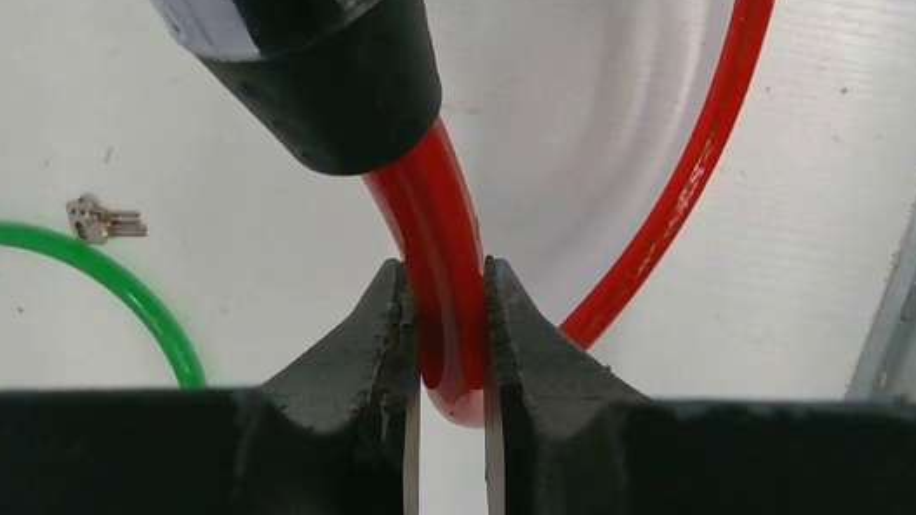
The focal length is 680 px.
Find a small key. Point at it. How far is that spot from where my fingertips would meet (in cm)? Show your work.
Where the fingertips would meet: pixel (456, 274), depth ≈ 14.9 cm
Small key: pixel (94, 223), depth ≈ 35.7 cm
Forward = object depth - fingertip depth = 35.7 - 14.9 = 20.8 cm
Right of the fingertips ≈ -19.0 cm
Down from the fingertips ≈ -0.1 cm
Straight-line distance = √(forward² + right² + down²) = √(20.8² + (-19.0)² + (-0.1)²) = 28.2 cm
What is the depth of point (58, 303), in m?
0.381
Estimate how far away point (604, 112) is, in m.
0.294
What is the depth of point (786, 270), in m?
0.297
